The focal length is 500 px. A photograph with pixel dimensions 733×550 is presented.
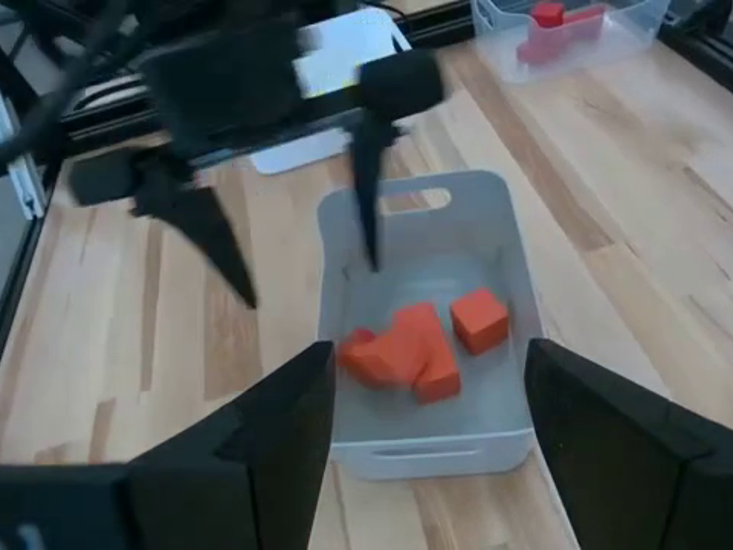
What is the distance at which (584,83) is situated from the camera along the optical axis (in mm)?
520

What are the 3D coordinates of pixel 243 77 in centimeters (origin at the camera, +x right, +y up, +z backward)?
(-4.5, 7.3, -18.4)

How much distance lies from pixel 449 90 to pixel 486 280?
0.914ft

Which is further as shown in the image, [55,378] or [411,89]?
[55,378]

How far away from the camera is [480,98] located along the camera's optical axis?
539mm

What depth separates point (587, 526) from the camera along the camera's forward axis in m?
0.078

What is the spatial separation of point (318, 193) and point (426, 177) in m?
0.162

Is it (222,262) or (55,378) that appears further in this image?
(55,378)

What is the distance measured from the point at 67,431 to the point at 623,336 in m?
0.411

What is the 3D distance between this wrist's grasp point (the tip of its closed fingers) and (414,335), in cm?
22.4

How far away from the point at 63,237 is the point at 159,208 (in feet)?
1.201

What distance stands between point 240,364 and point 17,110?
434mm

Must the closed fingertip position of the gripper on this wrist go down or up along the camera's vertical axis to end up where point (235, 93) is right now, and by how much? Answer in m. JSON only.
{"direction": "up", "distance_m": 0.087}

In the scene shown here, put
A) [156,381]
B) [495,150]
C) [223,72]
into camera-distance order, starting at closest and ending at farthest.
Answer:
[223,72] < [156,381] < [495,150]

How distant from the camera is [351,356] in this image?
0.335 m

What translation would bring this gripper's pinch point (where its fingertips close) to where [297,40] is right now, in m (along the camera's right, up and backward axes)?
(-0.040, 0.103, -0.070)

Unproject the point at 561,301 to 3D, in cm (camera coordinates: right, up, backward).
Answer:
(14.5, -2.0, -36.2)

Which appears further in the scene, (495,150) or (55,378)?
(495,150)

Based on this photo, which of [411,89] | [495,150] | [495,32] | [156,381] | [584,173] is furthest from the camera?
[495,32]

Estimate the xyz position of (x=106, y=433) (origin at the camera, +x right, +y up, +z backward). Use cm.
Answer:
(-19.1, -11.6, -36.9)

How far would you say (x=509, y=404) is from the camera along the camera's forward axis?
319mm

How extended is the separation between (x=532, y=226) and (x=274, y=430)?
0.381 meters

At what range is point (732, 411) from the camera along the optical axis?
0.950ft

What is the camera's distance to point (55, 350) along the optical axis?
0.431 meters

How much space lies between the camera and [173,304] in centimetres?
43.7

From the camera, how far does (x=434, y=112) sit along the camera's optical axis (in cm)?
54.0

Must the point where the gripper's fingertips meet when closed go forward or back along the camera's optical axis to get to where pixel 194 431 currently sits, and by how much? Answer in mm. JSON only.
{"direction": "back", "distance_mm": 42}
